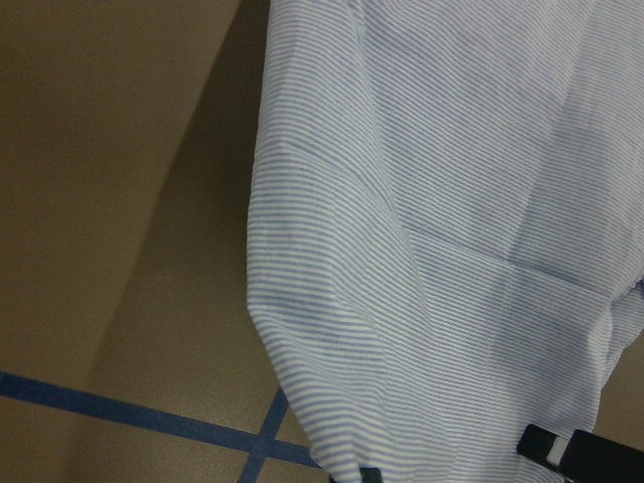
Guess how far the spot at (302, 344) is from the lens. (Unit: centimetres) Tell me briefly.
About 16.9 cm.
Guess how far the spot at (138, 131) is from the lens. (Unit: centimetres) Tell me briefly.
About 20.8 cm.
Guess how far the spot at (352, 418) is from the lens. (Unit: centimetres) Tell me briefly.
About 15.4 cm.
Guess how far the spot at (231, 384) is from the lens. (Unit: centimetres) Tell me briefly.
About 23.7 cm.
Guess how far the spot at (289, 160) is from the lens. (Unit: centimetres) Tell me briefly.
About 17.9 cm.
